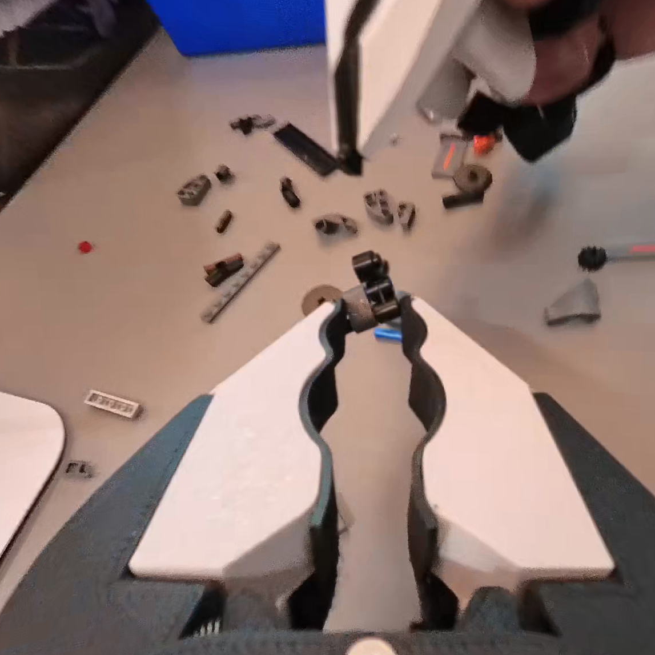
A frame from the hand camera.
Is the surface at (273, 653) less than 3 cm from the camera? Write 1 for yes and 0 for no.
0
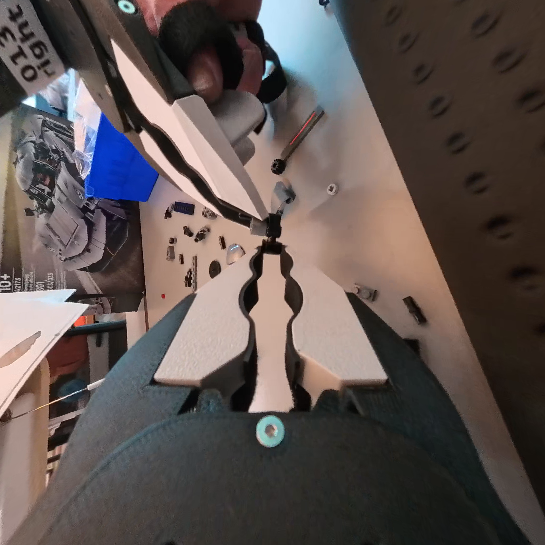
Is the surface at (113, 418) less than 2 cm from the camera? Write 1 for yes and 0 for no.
0
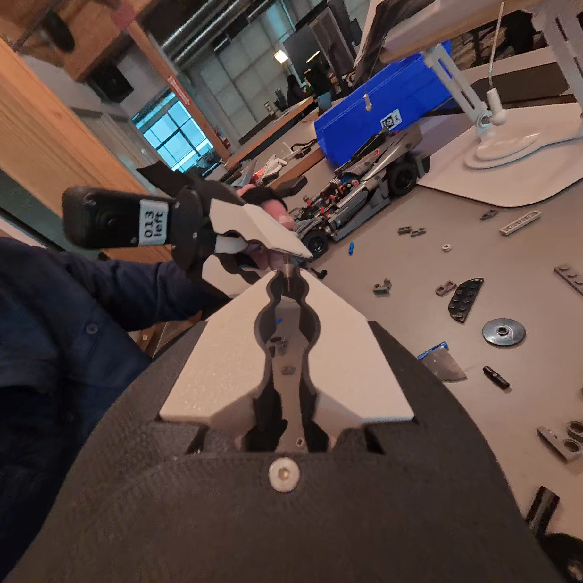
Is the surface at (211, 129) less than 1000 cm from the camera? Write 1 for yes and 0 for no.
1
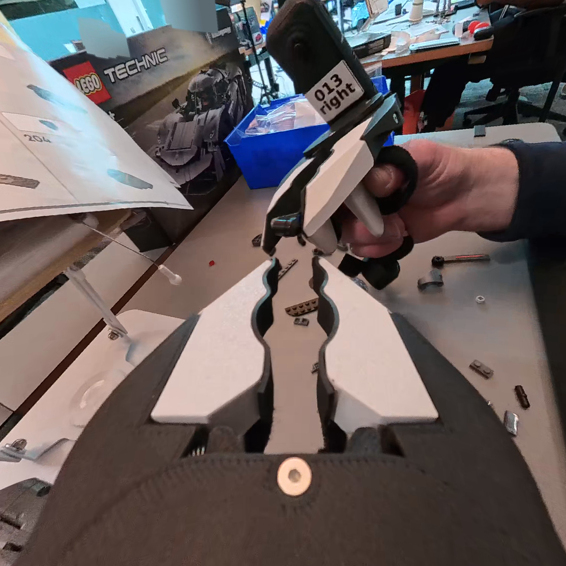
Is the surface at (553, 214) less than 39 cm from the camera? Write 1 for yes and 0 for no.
1
